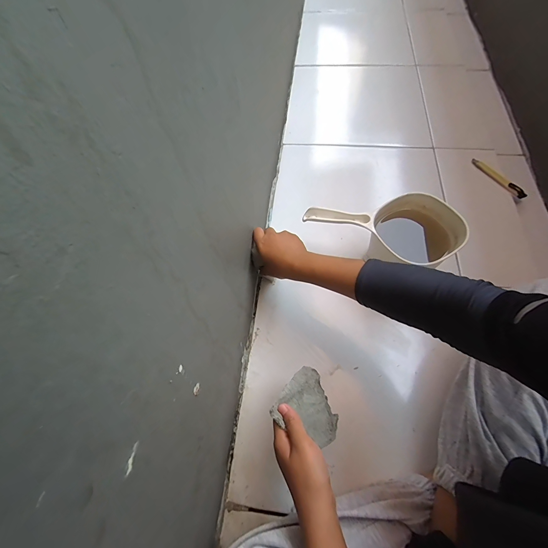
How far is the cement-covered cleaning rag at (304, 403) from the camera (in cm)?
37.6
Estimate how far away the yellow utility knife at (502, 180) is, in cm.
67.6
